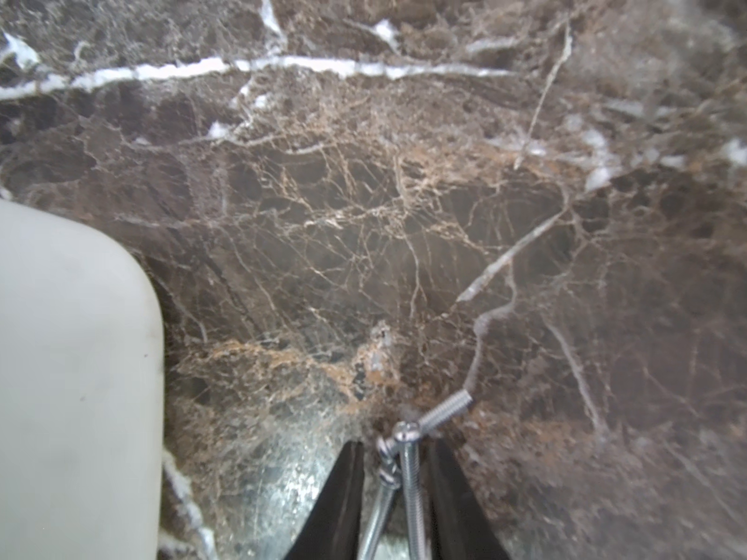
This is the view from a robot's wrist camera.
The forward distance from the fingertips along the gripper's axis to the screw near (x=407, y=434) is 7 millimeters.
To aim the arm at the screw near (x=407, y=434), jog it 5 millimeters to the right and 2 millimeters up.
